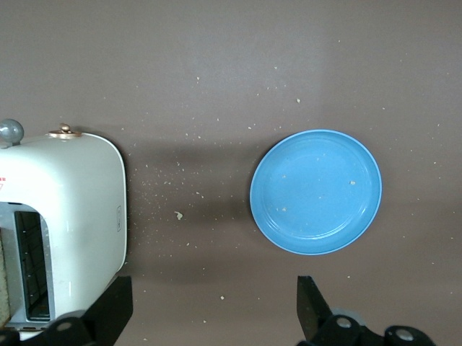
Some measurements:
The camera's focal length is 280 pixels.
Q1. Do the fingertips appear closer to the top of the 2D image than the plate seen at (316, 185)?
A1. No.

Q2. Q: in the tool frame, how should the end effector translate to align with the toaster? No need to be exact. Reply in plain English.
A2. Aligning the claw with the toaster in the gripper frame takes 0.16m to the left and 0.04m up.

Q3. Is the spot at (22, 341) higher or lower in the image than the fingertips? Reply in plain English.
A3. The spot at (22, 341) is lower in the image.

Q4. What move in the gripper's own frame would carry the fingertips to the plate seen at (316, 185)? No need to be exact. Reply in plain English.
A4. In gripper coordinates, the offset from the fingertips to the plate is 0.14m to the right, 0.02m up and 0.27m forward.

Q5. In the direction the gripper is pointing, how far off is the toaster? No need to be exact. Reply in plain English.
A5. For the fingertips to be even with the toaster, the arm must advance 0.12m.

